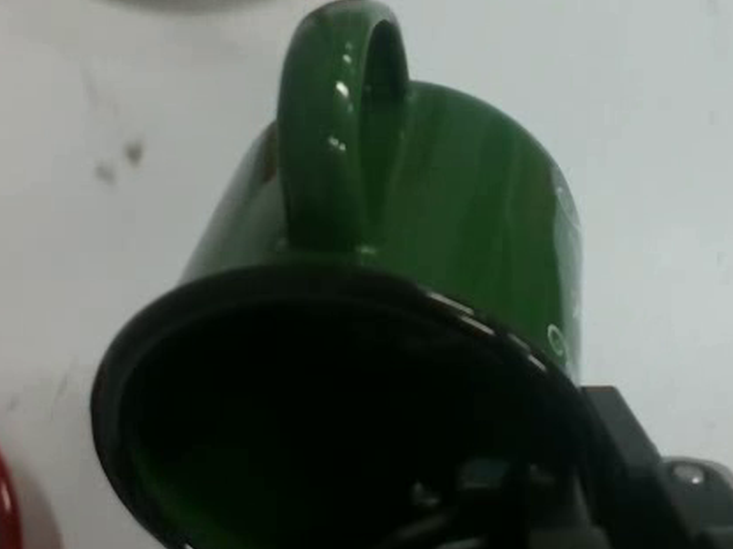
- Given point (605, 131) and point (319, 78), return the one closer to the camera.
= point (319, 78)
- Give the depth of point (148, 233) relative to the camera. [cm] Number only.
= 35.2
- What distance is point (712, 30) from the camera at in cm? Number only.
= 39.5
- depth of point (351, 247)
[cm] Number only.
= 14.4
